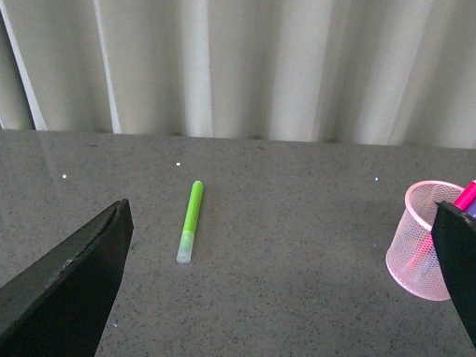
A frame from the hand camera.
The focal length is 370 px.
What distance is the green marker at 183,258 from the robot's fingertips? In metres, please. Number only.
Answer:
0.356
